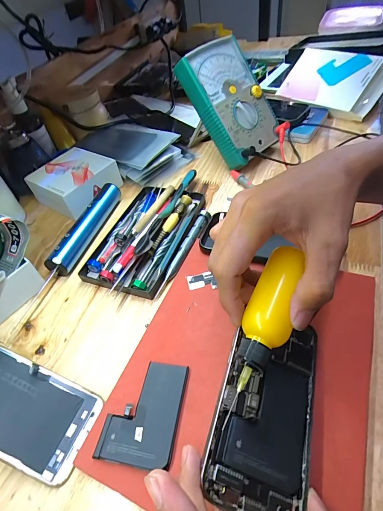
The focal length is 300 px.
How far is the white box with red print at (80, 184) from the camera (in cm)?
46.7
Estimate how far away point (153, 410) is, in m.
0.238
